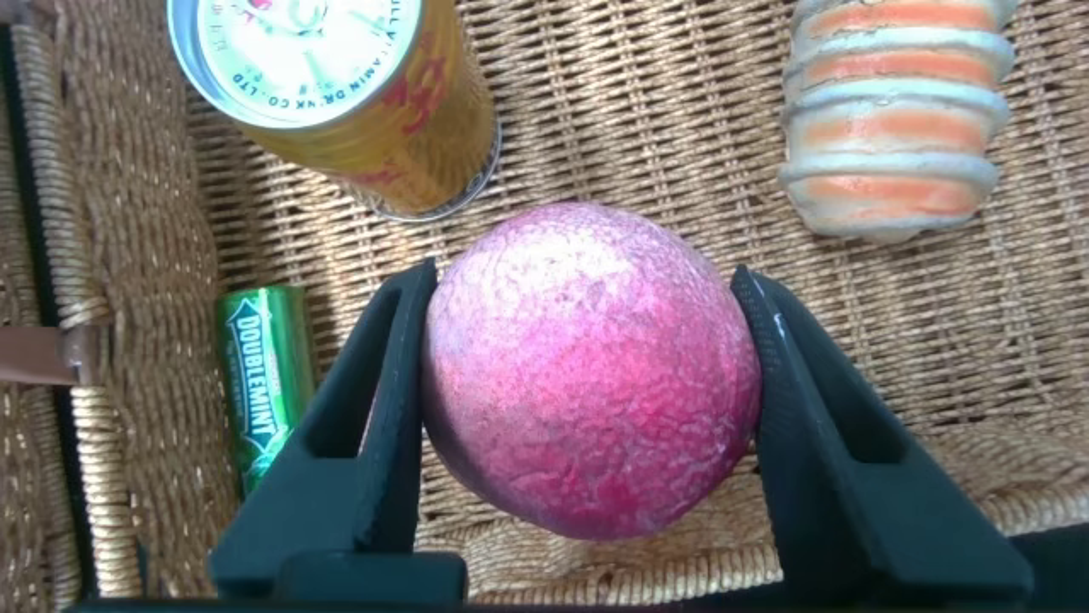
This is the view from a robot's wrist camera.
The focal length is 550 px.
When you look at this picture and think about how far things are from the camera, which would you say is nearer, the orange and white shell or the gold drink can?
gold drink can
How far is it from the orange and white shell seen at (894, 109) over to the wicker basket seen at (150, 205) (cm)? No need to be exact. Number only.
24
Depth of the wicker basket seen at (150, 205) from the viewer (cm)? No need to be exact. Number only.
18
